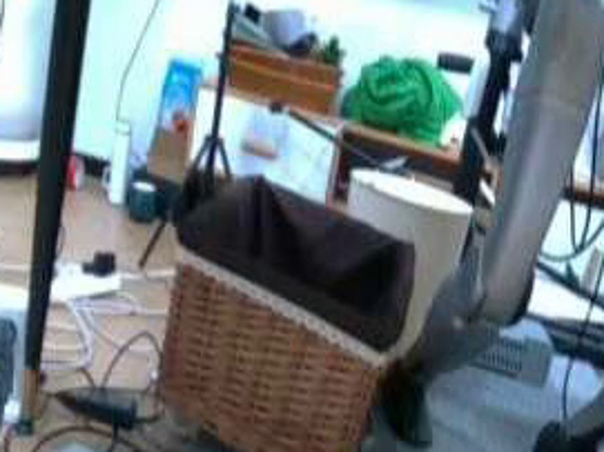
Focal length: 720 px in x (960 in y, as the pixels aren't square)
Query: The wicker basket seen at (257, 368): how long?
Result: 292 mm
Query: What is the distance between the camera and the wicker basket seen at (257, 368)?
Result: 984 mm
